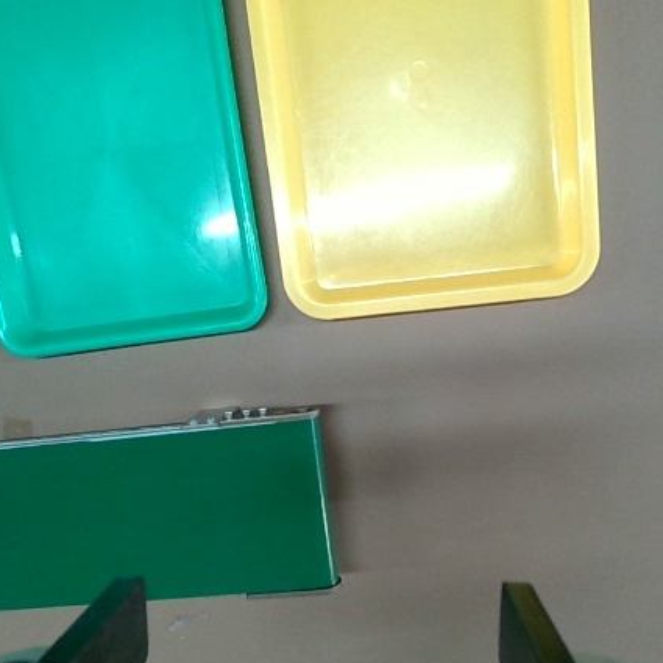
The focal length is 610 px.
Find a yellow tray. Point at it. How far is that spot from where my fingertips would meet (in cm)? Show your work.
Where the fingertips would meet: pixel (329, 596), depth ≈ 16.4 cm
Yellow tray: pixel (418, 148), depth ≈ 51.4 cm
Ahead = object depth − fingertip depth = 51.4 − 16.4 = 35.0 cm
Right of the fingertips ≈ 5.3 cm
Down from the fingertips ≈ -25.4 cm
Distance = √(ahead² + right² + down²) = √(35.0² + 5.3² + (-25.4)²) = 43.6 cm
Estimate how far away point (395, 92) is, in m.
0.51
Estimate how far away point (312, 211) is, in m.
0.53
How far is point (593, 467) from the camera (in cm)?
55.6
